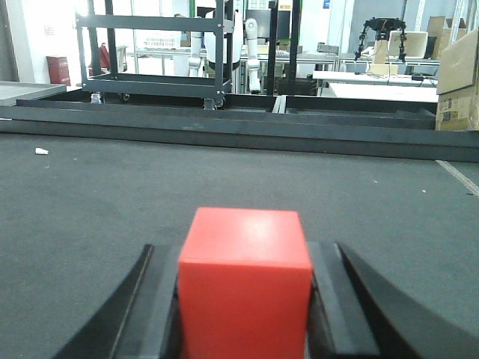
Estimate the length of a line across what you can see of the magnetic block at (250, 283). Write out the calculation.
Physical size ≈ 3.1 cm
Endpoints: (177, 283), (311, 283)
Apparent size = 311 - 177 = 134 px
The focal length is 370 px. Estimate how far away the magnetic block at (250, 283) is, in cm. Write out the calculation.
Depth = focal length × physical size / apparent size = 370 × 3.1 / 134 = 8.6 cm
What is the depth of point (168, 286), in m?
0.088
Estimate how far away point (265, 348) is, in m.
0.093
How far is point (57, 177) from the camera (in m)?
0.781
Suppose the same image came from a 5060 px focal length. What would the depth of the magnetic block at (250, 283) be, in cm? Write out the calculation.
Depth = focal length × physical size / apparent size = 5060 × 3.1 / 134 = 117.1 cm
